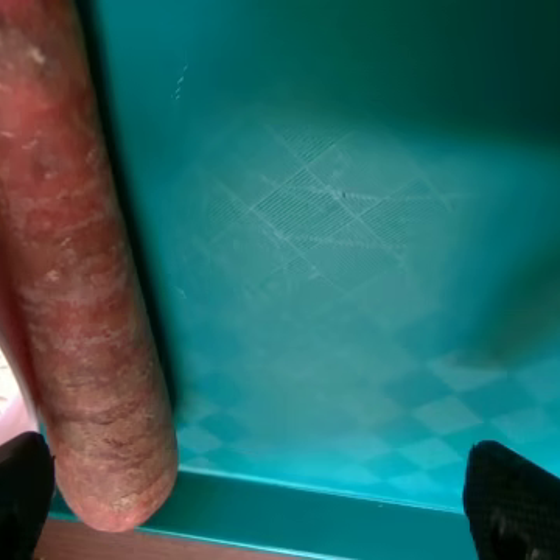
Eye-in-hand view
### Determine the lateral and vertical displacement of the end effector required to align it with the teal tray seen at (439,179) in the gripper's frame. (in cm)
2.8 cm to the right, 5.2 cm up

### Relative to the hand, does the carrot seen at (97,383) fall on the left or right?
Left

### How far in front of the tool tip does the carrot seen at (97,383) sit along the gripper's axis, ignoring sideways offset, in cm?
0.6 cm

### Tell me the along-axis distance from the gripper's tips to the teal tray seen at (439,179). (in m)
0.006 m

